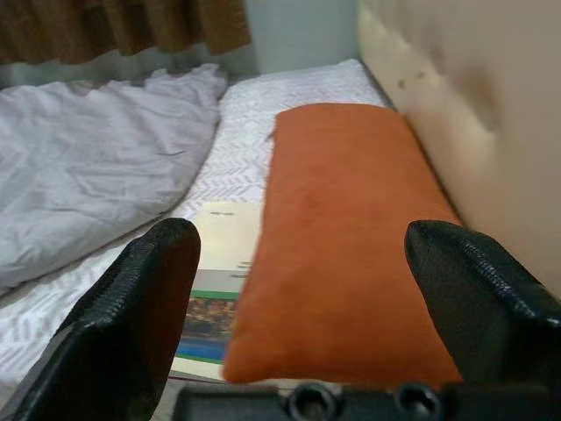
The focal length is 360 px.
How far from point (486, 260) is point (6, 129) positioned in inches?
45.11

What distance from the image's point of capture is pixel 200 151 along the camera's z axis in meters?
0.723

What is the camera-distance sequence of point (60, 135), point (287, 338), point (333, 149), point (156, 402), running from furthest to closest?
point (60, 135), point (333, 149), point (287, 338), point (156, 402)

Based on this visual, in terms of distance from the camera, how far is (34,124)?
917 millimetres

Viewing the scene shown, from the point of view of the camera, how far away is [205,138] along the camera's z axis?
765 mm

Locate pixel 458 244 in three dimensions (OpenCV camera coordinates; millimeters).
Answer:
(39, 8, 78)

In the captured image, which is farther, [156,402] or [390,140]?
[390,140]

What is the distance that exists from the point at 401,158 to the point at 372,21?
53.2 cm

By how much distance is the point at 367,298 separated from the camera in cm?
28.1

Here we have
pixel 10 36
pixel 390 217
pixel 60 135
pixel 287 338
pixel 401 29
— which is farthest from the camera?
pixel 10 36

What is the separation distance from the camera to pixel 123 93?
999 millimetres

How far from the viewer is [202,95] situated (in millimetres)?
911

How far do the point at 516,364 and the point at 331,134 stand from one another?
1.457 ft

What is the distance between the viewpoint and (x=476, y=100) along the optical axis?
0.368 m

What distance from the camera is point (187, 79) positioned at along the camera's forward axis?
1.008 m

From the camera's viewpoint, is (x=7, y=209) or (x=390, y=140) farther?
(x=7, y=209)

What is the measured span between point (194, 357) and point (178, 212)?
0.869 feet

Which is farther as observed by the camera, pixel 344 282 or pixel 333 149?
pixel 333 149

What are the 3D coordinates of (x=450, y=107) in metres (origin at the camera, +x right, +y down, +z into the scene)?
(0.207, -0.122, 0.430)

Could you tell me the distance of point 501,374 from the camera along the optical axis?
65 mm

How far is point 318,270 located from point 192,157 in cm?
47.1

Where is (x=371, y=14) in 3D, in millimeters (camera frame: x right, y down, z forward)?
(210, -447, 816)

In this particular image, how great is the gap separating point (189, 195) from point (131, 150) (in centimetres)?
22.8
